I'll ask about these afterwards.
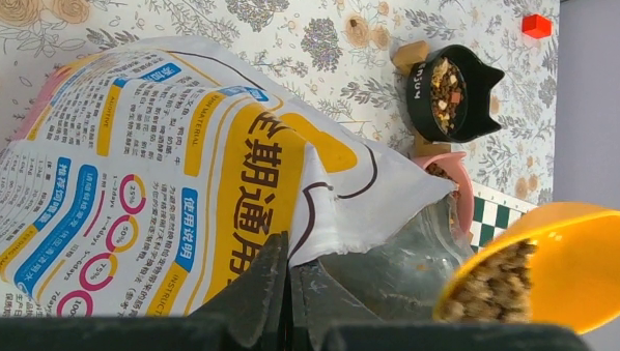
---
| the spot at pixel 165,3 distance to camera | 41 cm. |
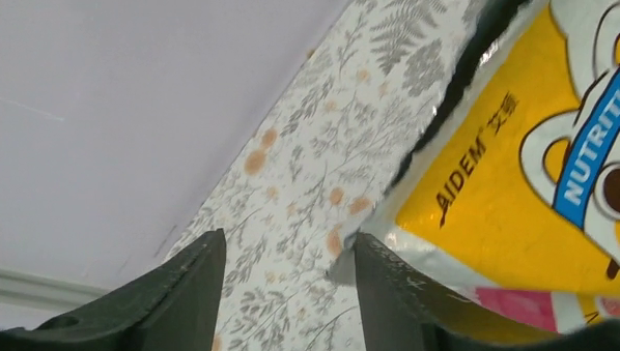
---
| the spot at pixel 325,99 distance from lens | 61 cm. |
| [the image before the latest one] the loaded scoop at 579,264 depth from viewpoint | 21 cm. |
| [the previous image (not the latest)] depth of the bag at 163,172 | 19 cm. |
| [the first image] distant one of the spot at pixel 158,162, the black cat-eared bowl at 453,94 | The black cat-eared bowl at 453,94. |
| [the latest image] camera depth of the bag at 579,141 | 20 cm. |
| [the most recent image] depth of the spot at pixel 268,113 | 67 cm. |
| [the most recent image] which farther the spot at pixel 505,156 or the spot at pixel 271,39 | The spot at pixel 271,39. |
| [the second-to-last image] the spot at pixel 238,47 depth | 45 cm. |
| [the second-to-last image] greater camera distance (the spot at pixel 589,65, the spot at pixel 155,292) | The spot at pixel 589,65. |
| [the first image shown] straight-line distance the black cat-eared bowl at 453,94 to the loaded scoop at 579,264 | 43 cm. |
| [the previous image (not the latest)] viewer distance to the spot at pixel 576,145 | 85 cm. |
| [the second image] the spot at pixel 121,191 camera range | 61 cm. |
